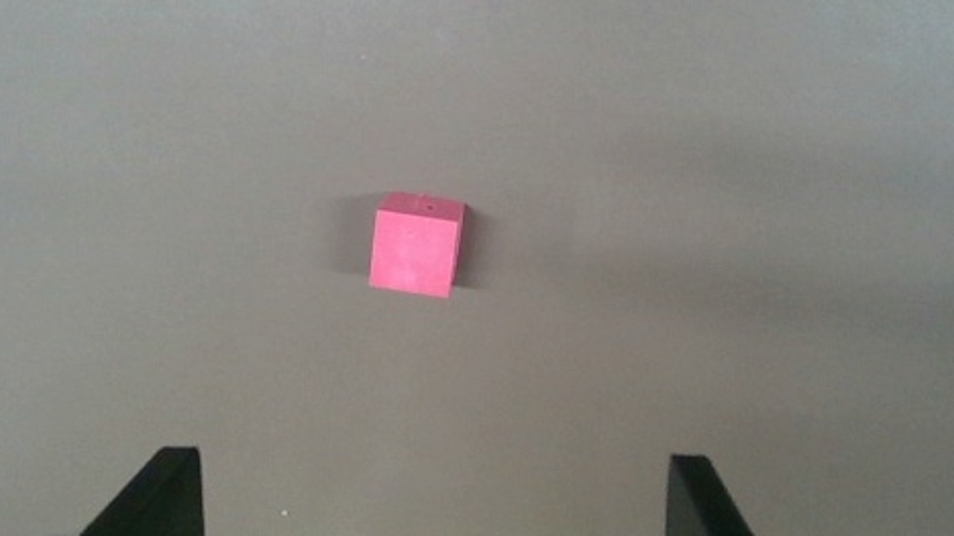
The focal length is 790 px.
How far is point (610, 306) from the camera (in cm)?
63.9
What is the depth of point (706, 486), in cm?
13.5
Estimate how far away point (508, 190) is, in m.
0.62
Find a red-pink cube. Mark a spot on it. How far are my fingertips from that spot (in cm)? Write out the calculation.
Where the fingertips would meet: pixel (435, 499), depth ≈ 16.4 cm
Red-pink cube: pixel (418, 227), depth ≈ 57.7 cm
Forward = object depth − fingertip depth = 57.7 − 16.4 = 41.3 cm
Right of the fingertips ≈ -3.8 cm
Down from the fingertips ≈ -4.3 cm
Straight-line distance = √(forward² + right² + down²) = √(41.3² + (-3.8)² + (-4.3)²) = 41.7 cm
